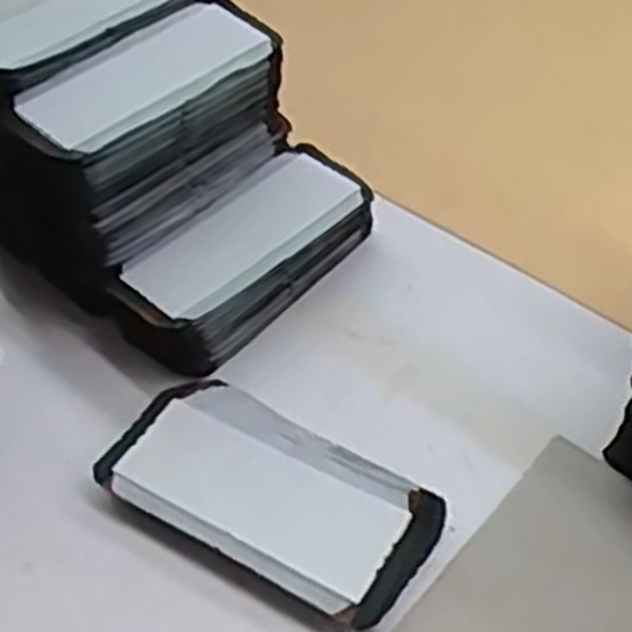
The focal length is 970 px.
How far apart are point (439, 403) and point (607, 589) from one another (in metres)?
0.138

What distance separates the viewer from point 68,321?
0.590 m

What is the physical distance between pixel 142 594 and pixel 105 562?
27 millimetres

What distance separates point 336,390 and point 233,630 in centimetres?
14.1

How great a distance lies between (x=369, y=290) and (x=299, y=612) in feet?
0.672

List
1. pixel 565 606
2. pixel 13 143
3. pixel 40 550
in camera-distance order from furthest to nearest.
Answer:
pixel 13 143 > pixel 40 550 > pixel 565 606

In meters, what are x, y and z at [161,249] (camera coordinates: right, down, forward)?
(-0.091, -0.040, 0.578)

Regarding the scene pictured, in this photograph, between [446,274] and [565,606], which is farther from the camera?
[446,274]

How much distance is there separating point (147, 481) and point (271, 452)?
0.064 m

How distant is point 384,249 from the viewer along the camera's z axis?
61.2 centimetres

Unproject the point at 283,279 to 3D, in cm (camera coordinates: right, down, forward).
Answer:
(-1.9, -2.2, 58.3)

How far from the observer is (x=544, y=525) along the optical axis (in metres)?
0.482

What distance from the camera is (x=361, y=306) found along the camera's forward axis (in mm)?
588

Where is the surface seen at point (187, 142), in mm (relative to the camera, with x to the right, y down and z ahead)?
(-77, -104, 578)

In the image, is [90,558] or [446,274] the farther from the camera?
[446,274]

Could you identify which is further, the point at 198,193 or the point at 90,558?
the point at 198,193

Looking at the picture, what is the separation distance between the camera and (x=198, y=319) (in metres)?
0.546

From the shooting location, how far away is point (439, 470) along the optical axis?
521 mm

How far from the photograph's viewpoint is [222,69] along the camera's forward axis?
570 millimetres

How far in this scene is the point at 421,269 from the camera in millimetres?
597

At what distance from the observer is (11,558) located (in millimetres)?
498

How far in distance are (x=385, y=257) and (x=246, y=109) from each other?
0.126 m

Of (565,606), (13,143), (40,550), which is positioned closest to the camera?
(565,606)
